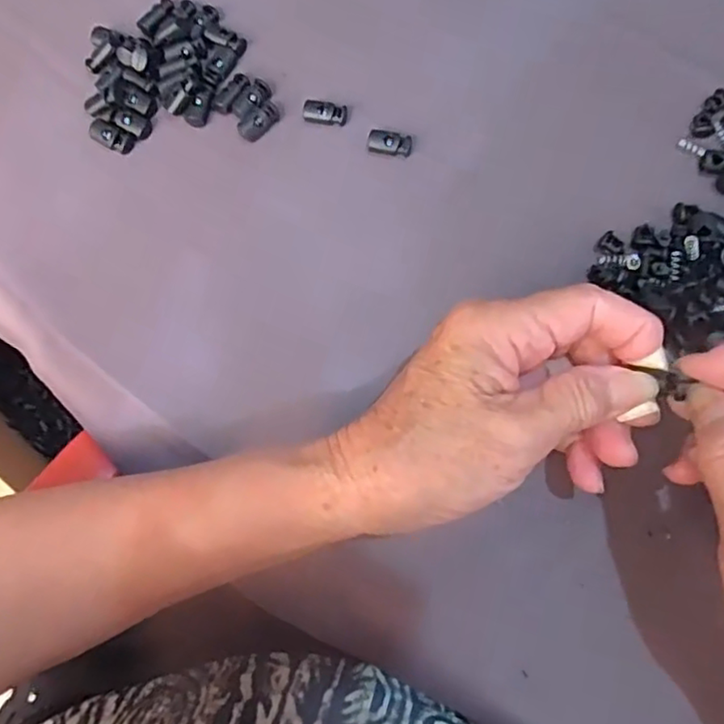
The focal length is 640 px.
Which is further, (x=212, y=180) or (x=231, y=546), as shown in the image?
(x=212, y=180)

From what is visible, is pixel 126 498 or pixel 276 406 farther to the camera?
pixel 276 406

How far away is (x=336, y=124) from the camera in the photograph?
0.312 meters

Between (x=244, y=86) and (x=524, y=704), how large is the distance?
0.303 m

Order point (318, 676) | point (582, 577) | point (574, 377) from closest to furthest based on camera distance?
1. point (574, 377)
2. point (582, 577)
3. point (318, 676)

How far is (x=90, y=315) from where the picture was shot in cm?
29.9

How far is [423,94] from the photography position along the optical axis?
317 mm

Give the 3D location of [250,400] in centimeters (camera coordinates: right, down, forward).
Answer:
(-4.9, 1.7, 28.2)

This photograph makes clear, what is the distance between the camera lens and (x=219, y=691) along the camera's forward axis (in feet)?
0.956

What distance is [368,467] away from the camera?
21.8 cm

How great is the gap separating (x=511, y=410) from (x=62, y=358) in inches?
8.12

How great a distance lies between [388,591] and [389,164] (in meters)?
0.195

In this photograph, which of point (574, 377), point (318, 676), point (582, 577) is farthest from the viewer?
point (318, 676)

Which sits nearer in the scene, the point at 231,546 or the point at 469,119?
the point at 231,546

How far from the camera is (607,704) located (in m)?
0.249

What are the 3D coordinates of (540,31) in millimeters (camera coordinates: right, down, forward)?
(89, -164, 319)

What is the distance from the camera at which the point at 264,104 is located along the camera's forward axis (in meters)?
0.314

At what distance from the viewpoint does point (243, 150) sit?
31.2 centimetres

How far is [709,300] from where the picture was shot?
0.278 metres

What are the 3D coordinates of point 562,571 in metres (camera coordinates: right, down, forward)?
(0.082, 0.086, 0.263)

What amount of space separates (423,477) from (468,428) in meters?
0.022

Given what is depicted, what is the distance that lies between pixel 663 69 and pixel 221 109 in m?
0.217

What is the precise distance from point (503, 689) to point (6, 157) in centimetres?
33.0
